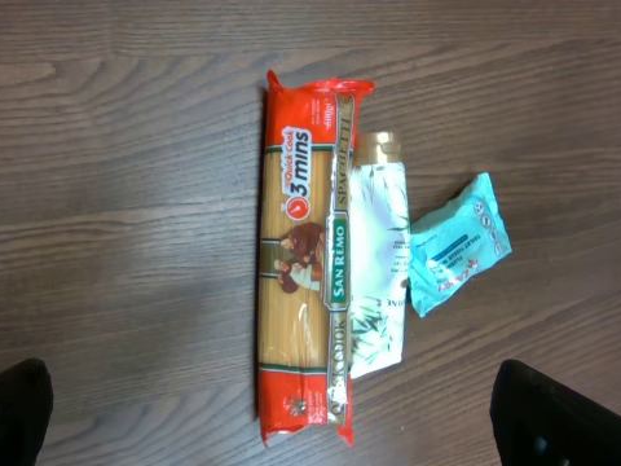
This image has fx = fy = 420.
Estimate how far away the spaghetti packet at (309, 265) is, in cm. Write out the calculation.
Real size ~ 28.2 cm
Endpoints: (301, 427), (320, 82)
Size in the image = sqrt((320 - 301)**2 + (427 - 82)**2) = 346 px
Depth = focal length * real size / size in the image = 420 * 28.2 / 346 = 34.2 cm
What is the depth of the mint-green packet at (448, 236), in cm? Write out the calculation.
Real size ~ 6.9 cm
Endpoints: (431, 214), (476, 274)
Size in the image = sqrt((476 - 431)**2 + (274 - 214)**2) = 75 px
Depth = focal length * real size / size in the image = 420 * 6.9 / 75 = 38.6 cm
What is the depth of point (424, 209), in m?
0.410
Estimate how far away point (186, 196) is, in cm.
35.6
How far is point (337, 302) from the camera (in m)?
0.337
